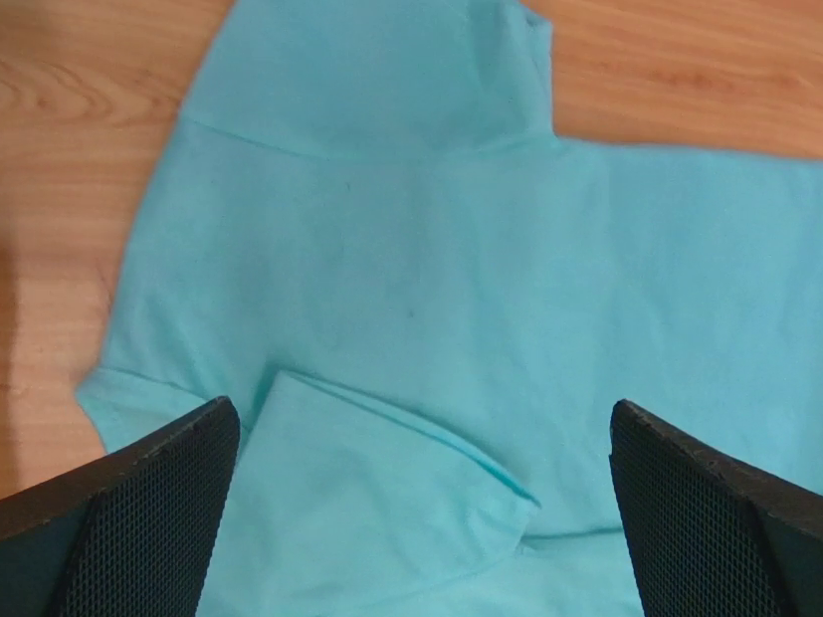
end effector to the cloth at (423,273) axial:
16.1 centimeters.
